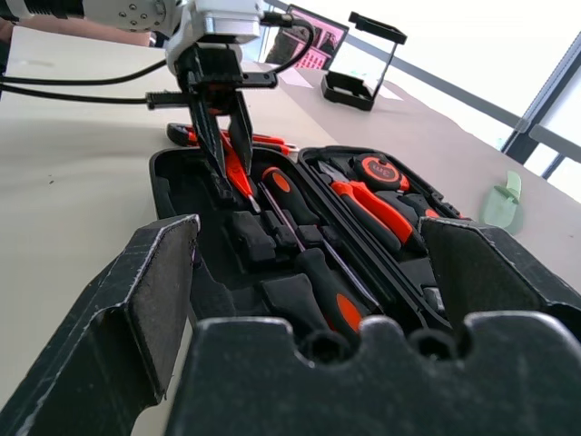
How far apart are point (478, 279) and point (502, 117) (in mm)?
979

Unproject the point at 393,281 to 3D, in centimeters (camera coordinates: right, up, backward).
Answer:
(7.6, -4.8, -25.9)

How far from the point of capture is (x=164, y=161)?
0.307 metres

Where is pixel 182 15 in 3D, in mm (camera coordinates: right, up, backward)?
(-79, 149, -269)

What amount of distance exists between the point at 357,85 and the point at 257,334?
2.449 feet

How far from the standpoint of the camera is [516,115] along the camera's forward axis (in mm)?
869

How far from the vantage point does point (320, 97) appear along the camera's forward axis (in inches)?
26.34

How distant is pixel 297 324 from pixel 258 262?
0.059 m

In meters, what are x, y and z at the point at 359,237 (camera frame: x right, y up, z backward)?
(0.058, -0.018, -0.294)

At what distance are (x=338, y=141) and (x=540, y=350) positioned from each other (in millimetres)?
492

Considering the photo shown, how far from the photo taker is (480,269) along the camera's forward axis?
0.240ft

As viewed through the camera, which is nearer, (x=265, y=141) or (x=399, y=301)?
(x=399, y=301)

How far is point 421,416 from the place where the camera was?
1.52 inches

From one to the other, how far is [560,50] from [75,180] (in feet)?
3.244

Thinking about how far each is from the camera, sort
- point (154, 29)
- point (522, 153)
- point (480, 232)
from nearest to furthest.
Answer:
point (480, 232), point (154, 29), point (522, 153)

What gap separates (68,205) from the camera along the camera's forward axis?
0.893 ft

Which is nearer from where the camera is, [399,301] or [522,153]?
[399,301]

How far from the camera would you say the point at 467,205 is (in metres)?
0.467

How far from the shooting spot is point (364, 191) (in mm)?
354

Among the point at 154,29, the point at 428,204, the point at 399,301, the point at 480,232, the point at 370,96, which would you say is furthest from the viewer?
the point at 370,96

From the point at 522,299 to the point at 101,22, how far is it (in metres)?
0.351

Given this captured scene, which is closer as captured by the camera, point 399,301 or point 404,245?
point 399,301

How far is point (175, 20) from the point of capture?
0.966 feet
